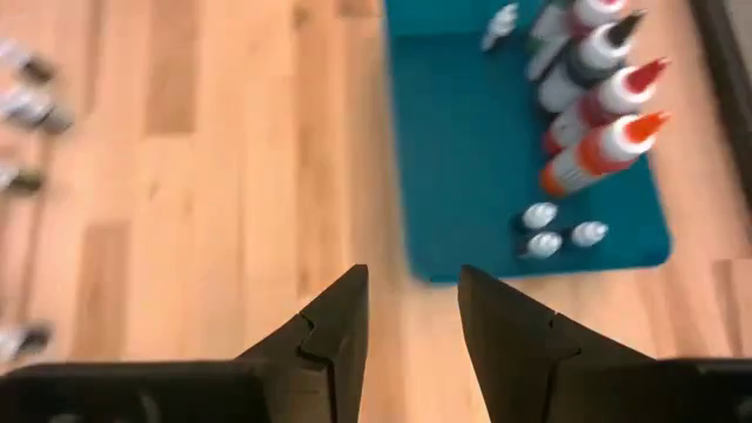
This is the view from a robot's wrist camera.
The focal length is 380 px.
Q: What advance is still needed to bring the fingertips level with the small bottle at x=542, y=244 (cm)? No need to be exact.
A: Roughly 16 cm
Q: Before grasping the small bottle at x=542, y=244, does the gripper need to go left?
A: No
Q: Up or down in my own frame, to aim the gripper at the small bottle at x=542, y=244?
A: Down
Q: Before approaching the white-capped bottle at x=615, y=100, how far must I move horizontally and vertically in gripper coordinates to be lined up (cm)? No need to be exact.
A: Right by 15 cm; up by 4 cm
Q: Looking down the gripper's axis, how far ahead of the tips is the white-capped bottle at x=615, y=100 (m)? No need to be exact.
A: Roughly 0.17 m
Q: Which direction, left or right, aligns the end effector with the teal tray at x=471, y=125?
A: Right
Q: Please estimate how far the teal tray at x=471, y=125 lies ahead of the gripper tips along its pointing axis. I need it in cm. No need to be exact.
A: Roughly 26 cm
